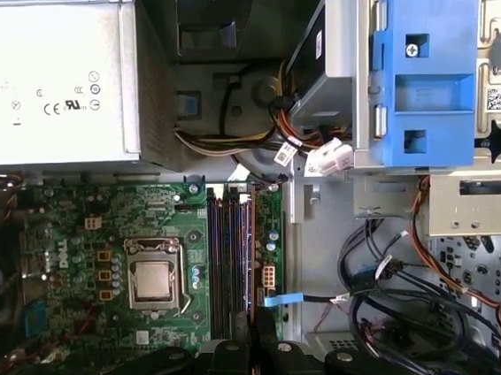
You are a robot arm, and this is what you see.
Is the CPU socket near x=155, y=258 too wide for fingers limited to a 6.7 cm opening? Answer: no
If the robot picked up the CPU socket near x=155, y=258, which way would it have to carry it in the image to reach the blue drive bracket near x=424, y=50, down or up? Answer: up
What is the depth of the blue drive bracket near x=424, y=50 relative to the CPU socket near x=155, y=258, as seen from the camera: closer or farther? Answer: closer
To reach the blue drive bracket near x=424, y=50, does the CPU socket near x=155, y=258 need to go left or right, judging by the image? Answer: right
